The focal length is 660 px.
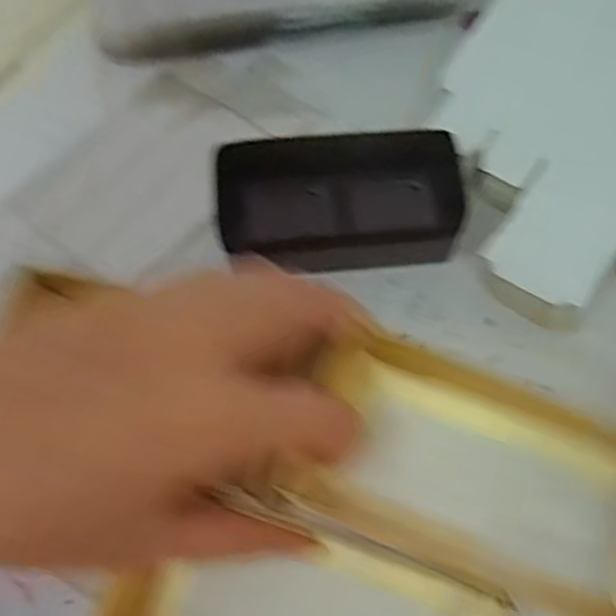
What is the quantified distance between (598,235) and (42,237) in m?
0.272

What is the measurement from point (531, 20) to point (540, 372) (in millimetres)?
185

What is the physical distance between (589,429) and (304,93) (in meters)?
0.260

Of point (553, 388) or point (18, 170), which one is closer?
point (553, 388)

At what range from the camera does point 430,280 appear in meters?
0.332

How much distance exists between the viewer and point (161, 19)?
0.388m

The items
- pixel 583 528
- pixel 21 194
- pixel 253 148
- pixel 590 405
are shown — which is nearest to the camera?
pixel 583 528

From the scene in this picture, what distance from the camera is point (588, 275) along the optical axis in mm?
300

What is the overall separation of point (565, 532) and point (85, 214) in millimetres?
280

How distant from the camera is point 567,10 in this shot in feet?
1.155

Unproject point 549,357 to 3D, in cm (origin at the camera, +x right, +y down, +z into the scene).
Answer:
(11.6, 2.3, 30.6)

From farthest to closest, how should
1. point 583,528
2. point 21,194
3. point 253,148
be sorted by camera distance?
point 21,194 → point 253,148 → point 583,528

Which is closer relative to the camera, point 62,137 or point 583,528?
point 583,528

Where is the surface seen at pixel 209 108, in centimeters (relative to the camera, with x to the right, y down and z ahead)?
(-5.2, -10.8, 39.2)

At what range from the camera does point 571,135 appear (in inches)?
13.08

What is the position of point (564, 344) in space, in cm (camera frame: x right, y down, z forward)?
(12.4, 1.7, 30.7)

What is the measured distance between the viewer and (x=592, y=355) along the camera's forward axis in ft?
1.002

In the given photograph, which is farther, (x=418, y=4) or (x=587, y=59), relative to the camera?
(x=418, y=4)

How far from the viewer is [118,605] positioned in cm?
19.4

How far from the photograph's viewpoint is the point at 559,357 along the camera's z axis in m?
0.305

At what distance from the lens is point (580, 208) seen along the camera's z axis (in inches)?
12.52

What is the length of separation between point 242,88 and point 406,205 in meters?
0.129

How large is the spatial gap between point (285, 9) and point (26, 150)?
15.8 centimetres
